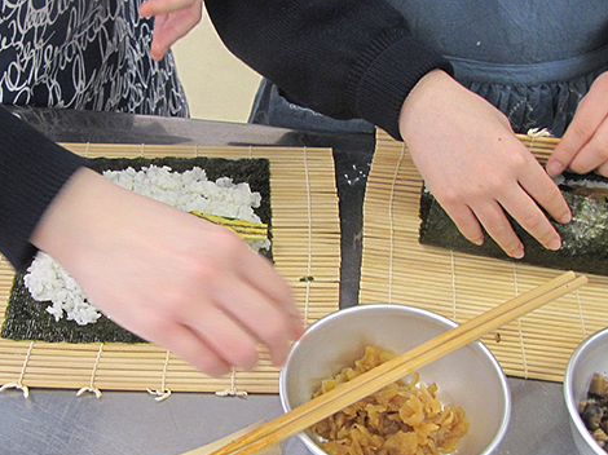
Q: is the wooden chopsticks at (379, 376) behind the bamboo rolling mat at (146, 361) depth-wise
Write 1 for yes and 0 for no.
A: 0
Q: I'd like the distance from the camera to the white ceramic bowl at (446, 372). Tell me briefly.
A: In camera coordinates, the white ceramic bowl at (446, 372) has a depth of 526 mm.
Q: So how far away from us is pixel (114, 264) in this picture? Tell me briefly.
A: Seen from the camera, pixel (114, 264) lies at a depth of 399 mm.
